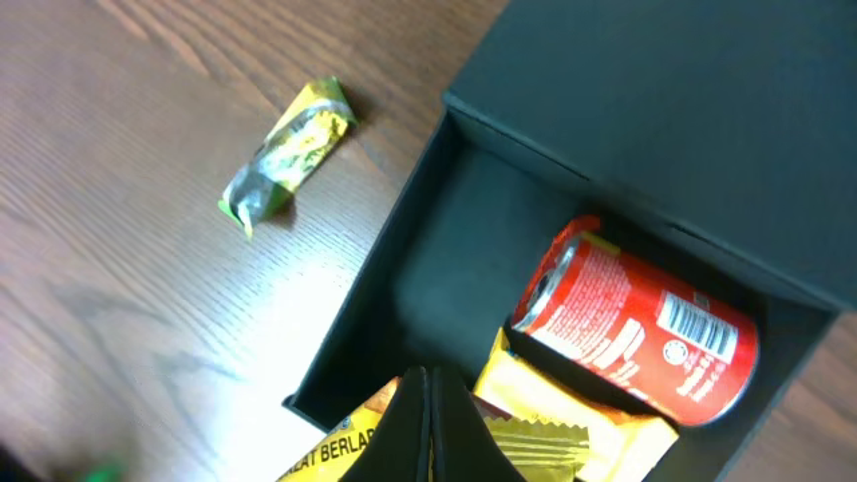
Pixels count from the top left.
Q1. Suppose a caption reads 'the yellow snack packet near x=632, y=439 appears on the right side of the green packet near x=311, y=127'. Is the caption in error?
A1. no

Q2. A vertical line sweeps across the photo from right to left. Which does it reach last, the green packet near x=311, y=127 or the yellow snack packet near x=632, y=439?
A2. the green packet

